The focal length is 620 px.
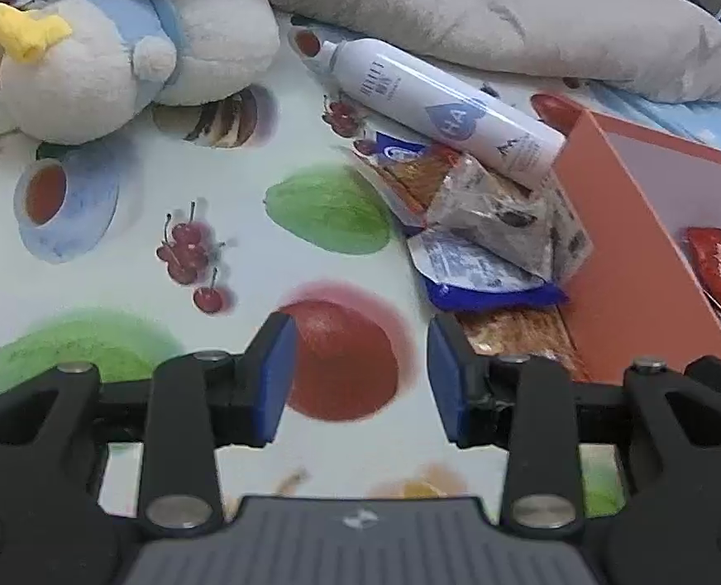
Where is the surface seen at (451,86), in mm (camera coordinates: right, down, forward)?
(81, -179, 517)

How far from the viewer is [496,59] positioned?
2.107 ft

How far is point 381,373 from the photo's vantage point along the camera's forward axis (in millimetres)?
379

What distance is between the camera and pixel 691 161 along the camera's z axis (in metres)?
0.515

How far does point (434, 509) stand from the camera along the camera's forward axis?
6.5cm

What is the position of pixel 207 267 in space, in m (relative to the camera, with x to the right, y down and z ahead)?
(-0.096, -0.014, 0.382)

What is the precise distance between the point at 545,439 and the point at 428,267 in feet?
1.183

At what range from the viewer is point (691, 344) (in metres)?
0.340

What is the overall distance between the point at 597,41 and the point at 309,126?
1.344 feet

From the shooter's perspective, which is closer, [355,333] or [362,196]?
[355,333]

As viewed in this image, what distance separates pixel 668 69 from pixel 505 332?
577 millimetres

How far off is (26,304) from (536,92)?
1.964ft

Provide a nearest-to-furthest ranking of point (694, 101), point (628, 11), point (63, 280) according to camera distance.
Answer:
point (63, 280) → point (628, 11) → point (694, 101)

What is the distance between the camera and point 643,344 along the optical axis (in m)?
0.379

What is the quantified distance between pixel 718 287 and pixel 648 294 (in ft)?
0.799

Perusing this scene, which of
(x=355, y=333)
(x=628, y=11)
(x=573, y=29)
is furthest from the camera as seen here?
(x=628, y=11)

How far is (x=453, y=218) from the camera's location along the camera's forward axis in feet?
1.437

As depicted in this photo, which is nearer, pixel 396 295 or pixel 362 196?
pixel 396 295

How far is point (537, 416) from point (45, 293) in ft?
1.028

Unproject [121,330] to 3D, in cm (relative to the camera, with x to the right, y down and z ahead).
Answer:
(-13.3, 2.5, 33.1)

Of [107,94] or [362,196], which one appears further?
[362,196]

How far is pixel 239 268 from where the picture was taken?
0.390 meters

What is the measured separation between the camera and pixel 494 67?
2.151ft
